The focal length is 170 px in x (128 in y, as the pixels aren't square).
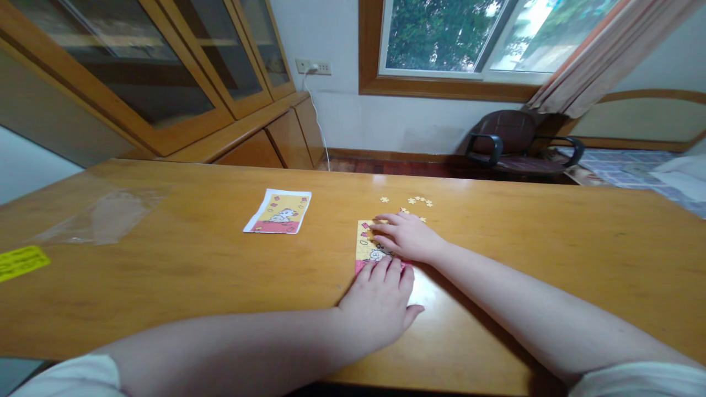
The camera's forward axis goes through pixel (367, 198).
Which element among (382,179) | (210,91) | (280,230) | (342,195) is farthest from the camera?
(210,91)

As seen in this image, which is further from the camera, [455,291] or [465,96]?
[465,96]

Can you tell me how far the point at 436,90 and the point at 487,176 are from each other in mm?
1059

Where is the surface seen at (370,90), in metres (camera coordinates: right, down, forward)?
(0.025, -1.087, 1.311)

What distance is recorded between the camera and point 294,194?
1.417 ft

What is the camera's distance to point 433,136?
1583mm

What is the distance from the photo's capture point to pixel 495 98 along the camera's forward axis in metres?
1.329

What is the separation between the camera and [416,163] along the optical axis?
6.244ft

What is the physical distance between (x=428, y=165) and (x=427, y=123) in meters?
0.554

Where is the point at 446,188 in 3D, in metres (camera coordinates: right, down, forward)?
(0.222, -0.037, 0.482)

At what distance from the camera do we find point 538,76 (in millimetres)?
1167

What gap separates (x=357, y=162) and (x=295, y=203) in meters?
1.525

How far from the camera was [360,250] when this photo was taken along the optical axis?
1.079 ft

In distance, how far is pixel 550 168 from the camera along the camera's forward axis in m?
1.175

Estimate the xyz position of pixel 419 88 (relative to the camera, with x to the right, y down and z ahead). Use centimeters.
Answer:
(39.4, -108.7, 128.7)

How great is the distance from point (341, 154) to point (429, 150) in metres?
0.896

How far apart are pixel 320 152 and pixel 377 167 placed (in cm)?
61.0

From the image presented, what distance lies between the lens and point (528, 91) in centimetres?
126.2

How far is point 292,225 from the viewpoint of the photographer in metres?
0.367

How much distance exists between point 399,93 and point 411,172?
902 mm

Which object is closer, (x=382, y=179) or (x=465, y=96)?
(x=382, y=179)

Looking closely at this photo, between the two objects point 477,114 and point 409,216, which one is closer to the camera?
point 409,216

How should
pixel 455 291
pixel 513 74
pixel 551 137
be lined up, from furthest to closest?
1. pixel 551 137
2. pixel 513 74
3. pixel 455 291
